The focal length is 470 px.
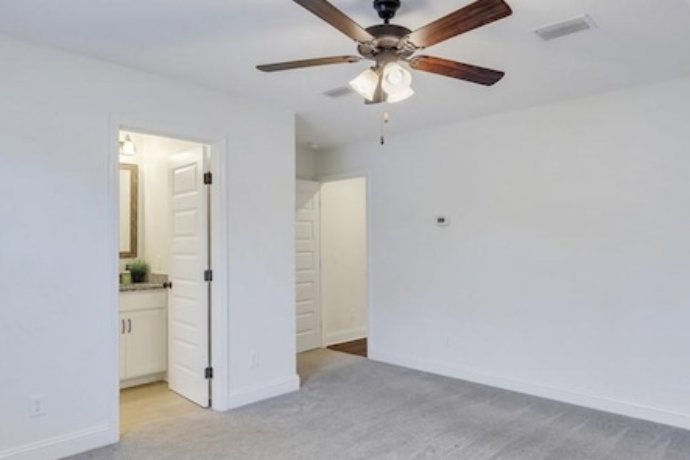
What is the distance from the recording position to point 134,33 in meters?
2.84

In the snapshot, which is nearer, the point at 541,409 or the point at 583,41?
the point at 583,41

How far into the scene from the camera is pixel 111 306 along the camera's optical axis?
127 inches

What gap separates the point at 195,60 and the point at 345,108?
1.41m

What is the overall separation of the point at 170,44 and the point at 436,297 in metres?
3.21

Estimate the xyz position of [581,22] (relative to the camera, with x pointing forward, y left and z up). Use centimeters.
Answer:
(253, -126, 109)

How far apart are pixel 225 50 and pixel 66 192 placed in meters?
1.32

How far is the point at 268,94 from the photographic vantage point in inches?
152

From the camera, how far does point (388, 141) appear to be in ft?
17.2

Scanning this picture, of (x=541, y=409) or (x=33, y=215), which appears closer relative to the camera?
(x=33, y=215)

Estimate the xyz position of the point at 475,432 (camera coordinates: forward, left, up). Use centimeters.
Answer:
(316, -91, -141)

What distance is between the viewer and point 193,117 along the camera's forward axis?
3.69m

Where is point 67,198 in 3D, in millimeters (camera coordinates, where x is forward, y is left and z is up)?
(3073, 1713, 182)

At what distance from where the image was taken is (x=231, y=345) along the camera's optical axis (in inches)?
150

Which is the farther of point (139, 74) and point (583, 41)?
point (139, 74)

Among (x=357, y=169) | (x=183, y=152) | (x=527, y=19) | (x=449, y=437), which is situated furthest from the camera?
(x=357, y=169)

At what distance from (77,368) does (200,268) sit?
45.6 inches

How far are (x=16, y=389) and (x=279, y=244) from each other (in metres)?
2.09

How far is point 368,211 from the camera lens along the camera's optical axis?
5.42m

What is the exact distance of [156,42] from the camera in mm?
2967

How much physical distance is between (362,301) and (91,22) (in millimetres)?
4797

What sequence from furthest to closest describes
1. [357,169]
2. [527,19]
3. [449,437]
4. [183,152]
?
[357,169], [183,152], [449,437], [527,19]

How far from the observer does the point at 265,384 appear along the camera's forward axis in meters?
4.01
